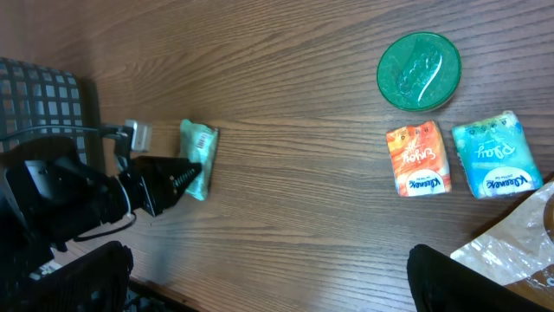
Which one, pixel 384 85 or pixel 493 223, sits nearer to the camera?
pixel 384 85

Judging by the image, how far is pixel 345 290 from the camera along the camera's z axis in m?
0.380

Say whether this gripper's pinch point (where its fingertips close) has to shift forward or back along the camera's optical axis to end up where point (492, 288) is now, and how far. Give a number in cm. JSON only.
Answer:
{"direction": "back", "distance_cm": 3.1}

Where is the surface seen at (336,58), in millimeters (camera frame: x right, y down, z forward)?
(78, -122, 355)

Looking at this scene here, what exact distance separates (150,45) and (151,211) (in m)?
0.332

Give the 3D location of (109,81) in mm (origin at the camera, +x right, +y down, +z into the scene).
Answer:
(-368, -162, 623)

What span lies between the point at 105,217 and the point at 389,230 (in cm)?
35.9

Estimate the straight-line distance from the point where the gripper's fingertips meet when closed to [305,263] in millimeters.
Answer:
340

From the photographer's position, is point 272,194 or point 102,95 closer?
point 272,194

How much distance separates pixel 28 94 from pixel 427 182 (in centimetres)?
68.1

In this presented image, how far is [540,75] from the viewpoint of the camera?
0.257m

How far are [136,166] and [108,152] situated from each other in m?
0.333

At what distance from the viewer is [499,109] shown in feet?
0.901

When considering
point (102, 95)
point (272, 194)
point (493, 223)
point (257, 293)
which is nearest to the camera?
point (493, 223)

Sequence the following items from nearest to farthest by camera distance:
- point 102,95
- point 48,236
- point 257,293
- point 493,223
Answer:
point 493,223, point 48,236, point 257,293, point 102,95

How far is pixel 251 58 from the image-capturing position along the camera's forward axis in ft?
1.379

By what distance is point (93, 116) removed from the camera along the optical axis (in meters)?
0.652

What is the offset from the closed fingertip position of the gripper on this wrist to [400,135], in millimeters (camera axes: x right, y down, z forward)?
(135, -55, 206)

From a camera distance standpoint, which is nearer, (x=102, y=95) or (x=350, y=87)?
(x=350, y=87)

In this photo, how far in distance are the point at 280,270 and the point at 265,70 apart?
0.997 ft

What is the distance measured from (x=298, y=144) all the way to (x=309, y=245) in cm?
14.6

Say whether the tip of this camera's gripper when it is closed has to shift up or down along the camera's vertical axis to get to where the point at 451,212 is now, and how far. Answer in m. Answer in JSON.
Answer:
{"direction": "down", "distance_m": 0.029}

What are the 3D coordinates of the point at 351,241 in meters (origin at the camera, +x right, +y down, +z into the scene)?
(0.101, 0.114, 0.369)

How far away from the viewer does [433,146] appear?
0.930 feet

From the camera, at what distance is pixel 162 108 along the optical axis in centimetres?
53.7

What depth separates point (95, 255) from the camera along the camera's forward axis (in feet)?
0.264

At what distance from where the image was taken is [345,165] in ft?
1.188
